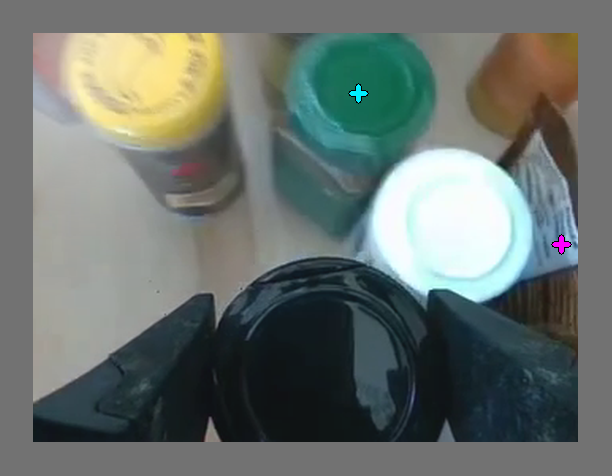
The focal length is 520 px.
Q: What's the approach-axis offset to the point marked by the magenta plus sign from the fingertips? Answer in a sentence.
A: Moving straight along its axis, the tool tip reaches the level of the point marked by the magenta plus sign after 45 millimetres.
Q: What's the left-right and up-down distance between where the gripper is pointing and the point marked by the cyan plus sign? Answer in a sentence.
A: In the plane at right angles to the fingers, the tool must move to align with the point marked by the cyan plus sign by 16 millimetres to the right and 39 millimetres up.
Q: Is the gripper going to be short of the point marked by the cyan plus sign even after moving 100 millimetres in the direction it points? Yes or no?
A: No.
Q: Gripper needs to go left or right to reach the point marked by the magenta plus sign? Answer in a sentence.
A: The side of the gripper that the point marked by the magenta plus sign is on is the right.
